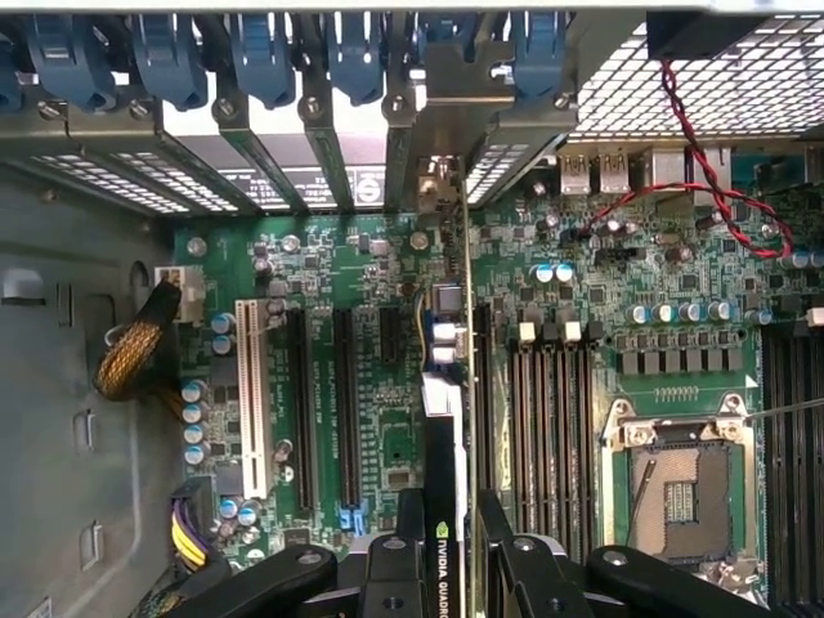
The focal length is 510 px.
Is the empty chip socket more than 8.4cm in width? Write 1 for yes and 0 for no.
0
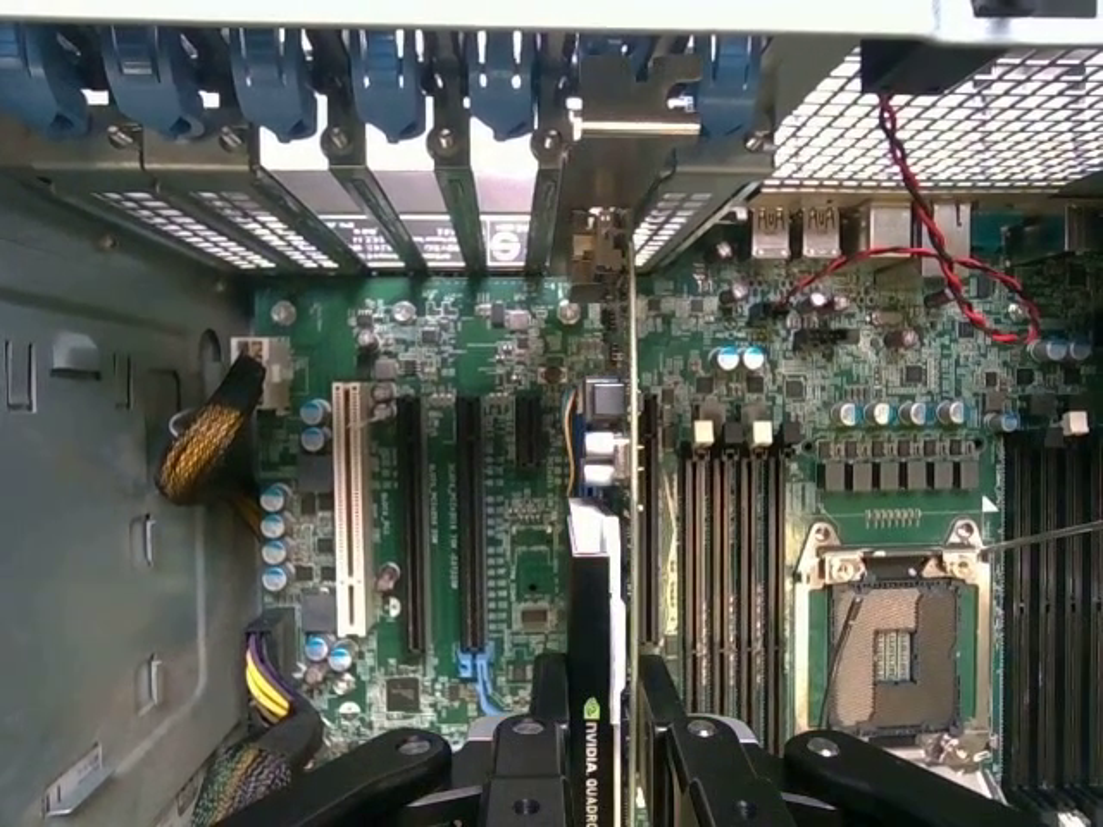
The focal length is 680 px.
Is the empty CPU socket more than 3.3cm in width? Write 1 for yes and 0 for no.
1
